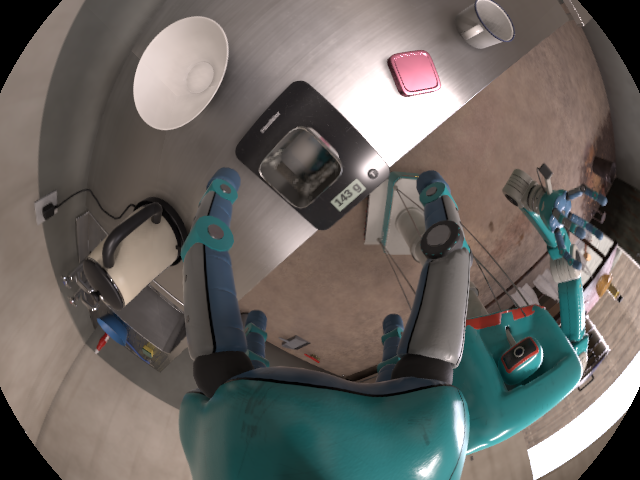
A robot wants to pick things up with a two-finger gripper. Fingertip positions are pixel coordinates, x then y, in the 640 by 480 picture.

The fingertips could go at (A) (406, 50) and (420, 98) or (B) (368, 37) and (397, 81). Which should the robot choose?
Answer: A

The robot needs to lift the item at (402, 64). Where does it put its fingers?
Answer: [[399, 51], [425, 97]]

